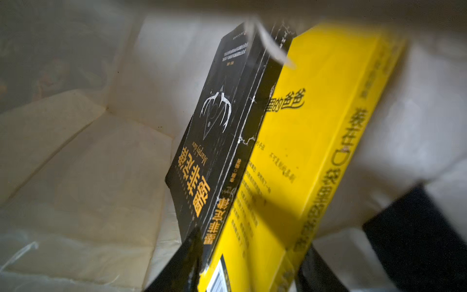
Working up from the photo's lower edge, would the yellow book near (321, 104) be met sooner than the dark book near (203, 177)?
=> no
If a level laser beam moves upward across the image from its bottom, which of the dark book near (203, 177) or the yellow book near (321, 104) does it cross first?
=> the dark book
If the arm picks up the dark book near (203, 177) and sets it down on the yellow book near (321, 104), is its sideways motion in the image rightward?
=> yes
Which direction should the dark book near (203, 177) be pushed, away from the camera or toward the camera, so it ends up the same distance from the lens as the yellow book near (321, 104)?
=> toward the camera
To set a sponge in the same half of the image as the yellow book near (321, 104), should the robot put it in the left or right half?
=> right
